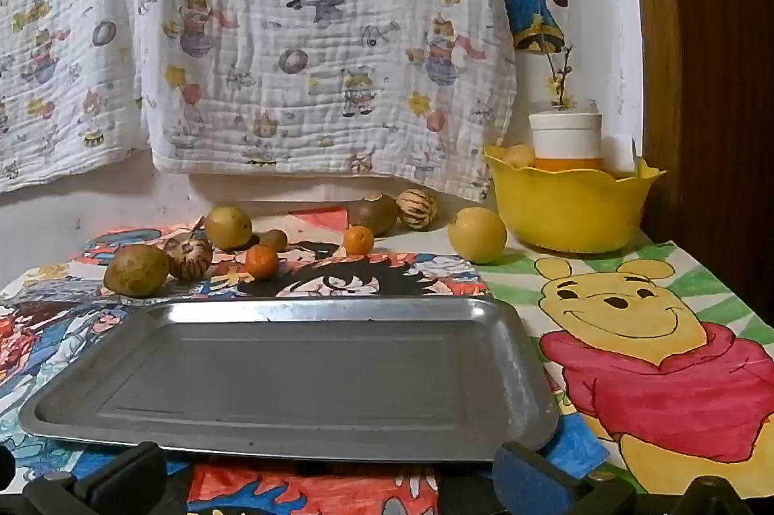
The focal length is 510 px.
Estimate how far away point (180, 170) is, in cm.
58.6
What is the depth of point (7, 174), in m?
0.65
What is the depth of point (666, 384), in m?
0.28
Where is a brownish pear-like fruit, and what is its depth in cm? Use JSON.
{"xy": [137, 270], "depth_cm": 45.2}
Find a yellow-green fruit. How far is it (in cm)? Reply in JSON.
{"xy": [228, 226], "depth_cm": 57.4}
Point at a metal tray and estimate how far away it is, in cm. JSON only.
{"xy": [297, 380], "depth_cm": 31.8}
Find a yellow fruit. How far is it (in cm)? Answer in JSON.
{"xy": [478, 235], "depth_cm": 47.1}
